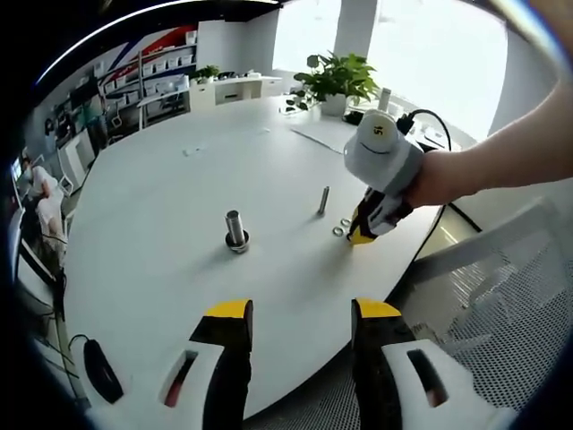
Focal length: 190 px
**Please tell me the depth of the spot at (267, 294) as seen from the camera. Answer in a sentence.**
That's 235 mm.

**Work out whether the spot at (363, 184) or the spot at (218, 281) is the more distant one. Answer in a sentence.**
My answer is the spot at (363, 184).

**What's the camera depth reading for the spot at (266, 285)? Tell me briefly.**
About 244 mm.

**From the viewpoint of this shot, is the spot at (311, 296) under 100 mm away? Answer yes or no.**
No

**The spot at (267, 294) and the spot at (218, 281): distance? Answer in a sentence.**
I'd say 72 mm.

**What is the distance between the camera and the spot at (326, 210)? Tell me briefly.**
Maybe 359 mm.

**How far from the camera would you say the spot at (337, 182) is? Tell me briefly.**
About 429 mm.

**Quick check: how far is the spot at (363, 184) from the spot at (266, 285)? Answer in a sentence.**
It's about 327 mm.

